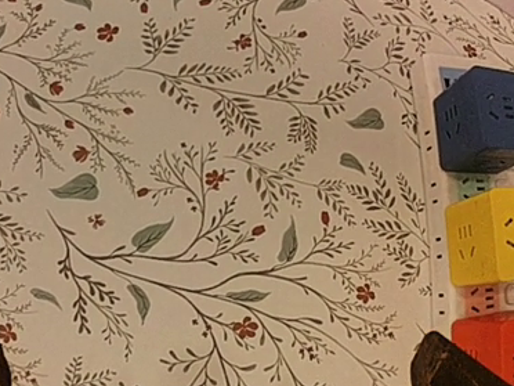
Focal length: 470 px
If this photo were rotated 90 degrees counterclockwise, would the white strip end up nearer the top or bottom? Top
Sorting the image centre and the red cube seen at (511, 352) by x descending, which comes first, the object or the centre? The object
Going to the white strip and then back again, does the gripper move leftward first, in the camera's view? No
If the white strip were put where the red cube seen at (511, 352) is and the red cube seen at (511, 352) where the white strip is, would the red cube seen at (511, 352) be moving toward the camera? No
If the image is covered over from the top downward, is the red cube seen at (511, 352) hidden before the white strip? No
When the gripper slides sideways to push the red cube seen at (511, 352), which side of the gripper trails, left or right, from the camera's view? Left
